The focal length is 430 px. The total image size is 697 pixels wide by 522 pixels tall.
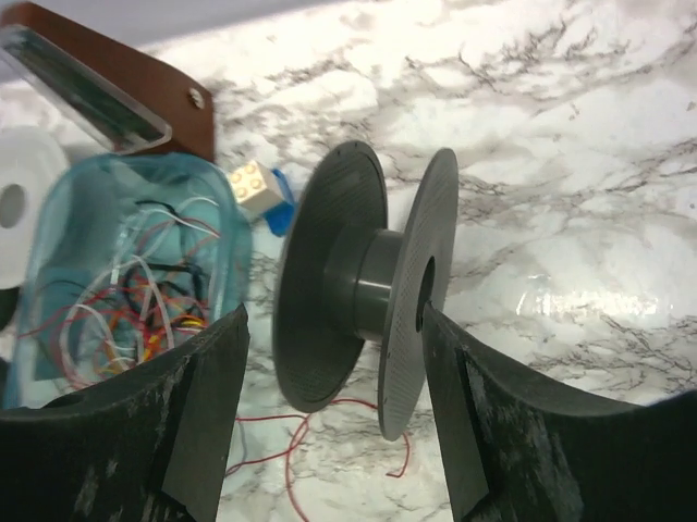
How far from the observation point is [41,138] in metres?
0.500

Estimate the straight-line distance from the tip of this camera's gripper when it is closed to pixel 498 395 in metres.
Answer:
0.080

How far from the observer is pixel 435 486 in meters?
0.376

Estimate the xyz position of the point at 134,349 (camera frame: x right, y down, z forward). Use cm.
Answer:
(-24.7, 9.8, 48.4)

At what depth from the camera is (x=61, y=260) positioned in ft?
1.547

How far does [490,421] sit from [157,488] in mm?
64

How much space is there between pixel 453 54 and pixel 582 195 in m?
0.186

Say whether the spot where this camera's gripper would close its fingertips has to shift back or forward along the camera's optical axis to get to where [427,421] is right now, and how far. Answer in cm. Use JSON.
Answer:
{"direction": "forward", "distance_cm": 23.6}

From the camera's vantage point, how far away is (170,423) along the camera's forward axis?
86 millimetres

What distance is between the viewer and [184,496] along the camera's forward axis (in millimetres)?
93

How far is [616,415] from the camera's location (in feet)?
0.136

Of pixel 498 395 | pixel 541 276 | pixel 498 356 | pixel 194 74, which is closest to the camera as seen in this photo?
pixel 498 395

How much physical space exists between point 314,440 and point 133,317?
25.0 cm

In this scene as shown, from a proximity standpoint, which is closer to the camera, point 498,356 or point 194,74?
point 498,356

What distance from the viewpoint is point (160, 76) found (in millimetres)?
438

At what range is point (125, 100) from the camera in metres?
0.396

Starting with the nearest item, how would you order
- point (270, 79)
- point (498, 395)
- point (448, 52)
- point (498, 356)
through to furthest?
point (498, 395) → point (498, 356) → point (448, 52) → point (270, 79)

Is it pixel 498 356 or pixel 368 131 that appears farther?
pixel 368 131

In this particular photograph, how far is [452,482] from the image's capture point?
0.109 meters

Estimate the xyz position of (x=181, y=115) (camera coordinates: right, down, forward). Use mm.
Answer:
(-182, -158, 455)

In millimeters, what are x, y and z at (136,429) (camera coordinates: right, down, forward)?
(-37, 29, 73)

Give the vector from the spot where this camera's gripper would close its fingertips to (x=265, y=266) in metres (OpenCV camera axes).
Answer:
(-0.086, -0.016, 0.310)

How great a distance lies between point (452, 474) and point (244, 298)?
0.381 m

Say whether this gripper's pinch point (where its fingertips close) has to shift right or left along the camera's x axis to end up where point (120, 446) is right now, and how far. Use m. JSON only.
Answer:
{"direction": "left", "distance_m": 0.031}

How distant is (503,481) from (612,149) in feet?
1.247

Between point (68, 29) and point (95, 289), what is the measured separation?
0.272 meters

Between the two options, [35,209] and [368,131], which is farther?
[35,209]
